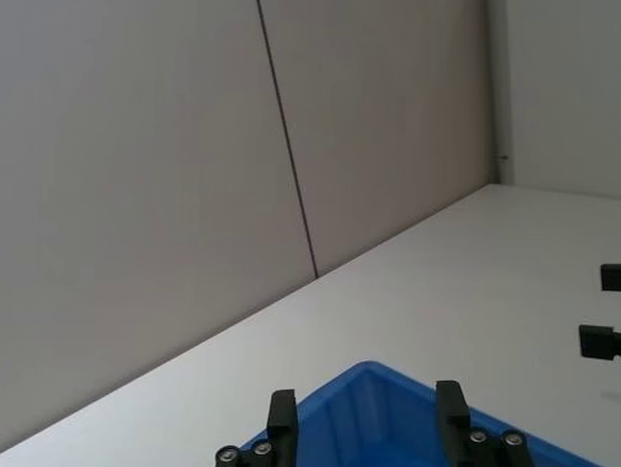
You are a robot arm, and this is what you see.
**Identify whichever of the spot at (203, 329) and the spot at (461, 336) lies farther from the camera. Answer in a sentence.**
The spot at (203, 329) is deeper.

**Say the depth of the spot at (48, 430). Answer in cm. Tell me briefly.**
Approximately 47.2 centimetres.

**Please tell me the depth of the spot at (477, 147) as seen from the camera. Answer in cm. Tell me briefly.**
87.6 centimetres from the camera.

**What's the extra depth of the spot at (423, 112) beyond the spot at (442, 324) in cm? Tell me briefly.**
Around 24.3 centimetres, I think.

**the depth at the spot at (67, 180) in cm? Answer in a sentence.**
It's 46.1 centimetres away.

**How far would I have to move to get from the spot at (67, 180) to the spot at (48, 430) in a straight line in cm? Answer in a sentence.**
I'd say 23.2 centimetres.

